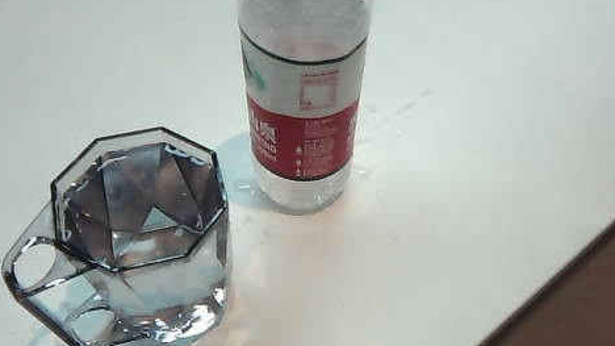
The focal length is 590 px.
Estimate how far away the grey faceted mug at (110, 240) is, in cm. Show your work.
Real size: about 9.4 cm
Edges: (17, 240), (227, 240)
Apparent size = 227 - 17 = 210 px
Distance = focal length * real size / apparent size = 590 * 9.4 / 210 = 26.4 cm
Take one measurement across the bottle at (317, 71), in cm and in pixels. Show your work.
Real size: about 6.0 cm
Edges: (245, 71), (362, 71)
Apparent size = 362 - 245 = 117 px
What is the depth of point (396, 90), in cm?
45.3
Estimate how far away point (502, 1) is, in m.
0.509
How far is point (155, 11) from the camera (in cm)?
50.0
